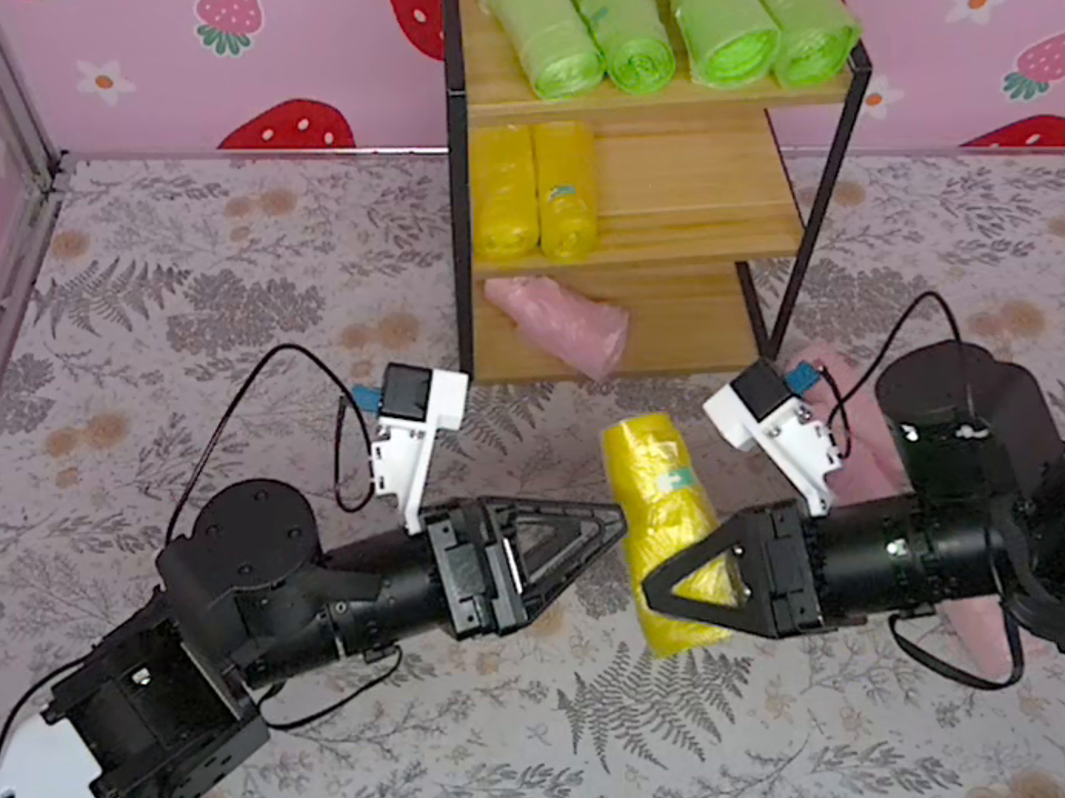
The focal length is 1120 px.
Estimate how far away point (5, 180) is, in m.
1.219
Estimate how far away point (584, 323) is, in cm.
101.7
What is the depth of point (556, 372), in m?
1.023
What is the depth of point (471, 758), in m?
0.841
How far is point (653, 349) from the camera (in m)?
1.049
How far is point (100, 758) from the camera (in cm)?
51.2
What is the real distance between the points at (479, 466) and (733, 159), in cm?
35.3
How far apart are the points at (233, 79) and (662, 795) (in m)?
0.791
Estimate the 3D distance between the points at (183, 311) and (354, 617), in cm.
60.6
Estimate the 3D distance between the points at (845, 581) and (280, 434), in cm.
58.4
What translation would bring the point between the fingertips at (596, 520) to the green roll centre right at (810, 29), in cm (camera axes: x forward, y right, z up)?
14.2, 15.8, 30.6
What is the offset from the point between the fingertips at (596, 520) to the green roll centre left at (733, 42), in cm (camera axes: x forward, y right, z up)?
15.0, 10.6, 29.9
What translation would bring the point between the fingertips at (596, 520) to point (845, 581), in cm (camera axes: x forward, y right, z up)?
-6.3, 12.2, -1.7
